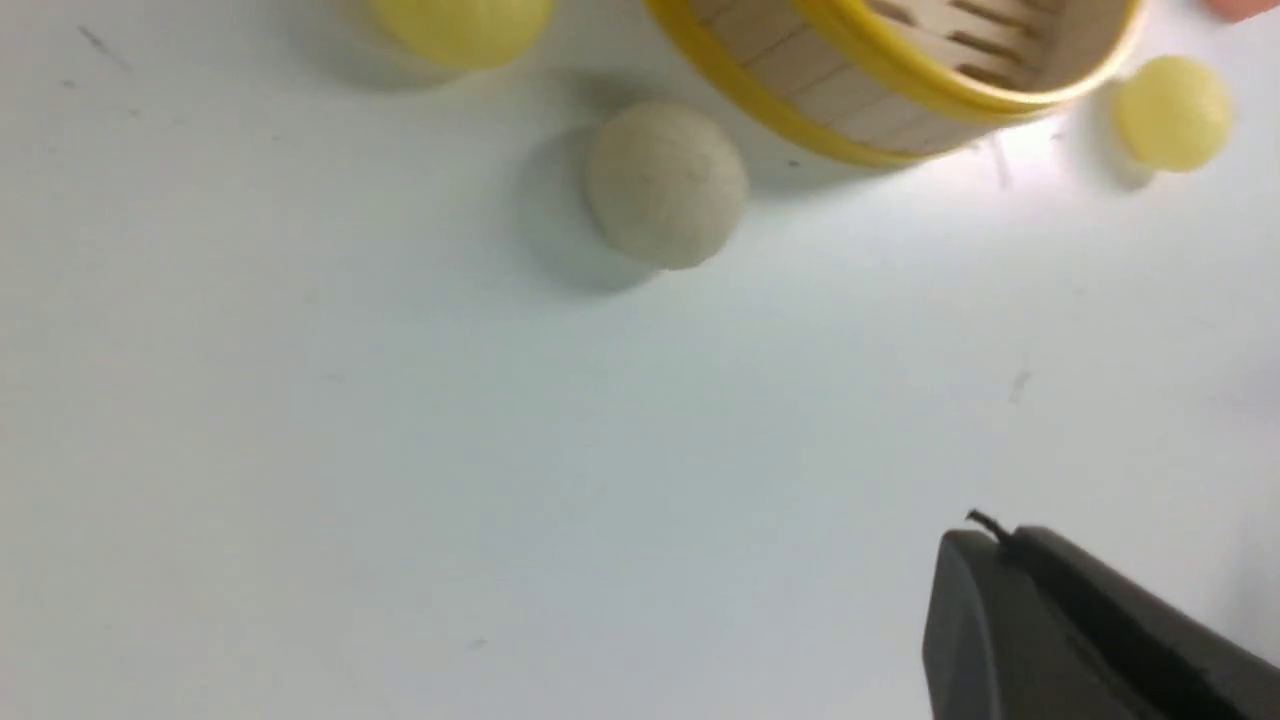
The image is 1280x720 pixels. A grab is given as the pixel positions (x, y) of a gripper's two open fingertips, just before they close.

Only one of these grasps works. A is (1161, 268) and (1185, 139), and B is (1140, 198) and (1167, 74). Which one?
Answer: B

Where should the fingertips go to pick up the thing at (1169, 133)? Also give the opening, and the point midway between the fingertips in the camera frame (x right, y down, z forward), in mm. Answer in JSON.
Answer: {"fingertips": [[1122, 47], [1167, 198]], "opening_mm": 77, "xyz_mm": [245, -121, 444]}

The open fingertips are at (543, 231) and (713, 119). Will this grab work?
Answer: Yes

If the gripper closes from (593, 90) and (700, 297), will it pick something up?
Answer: Yes

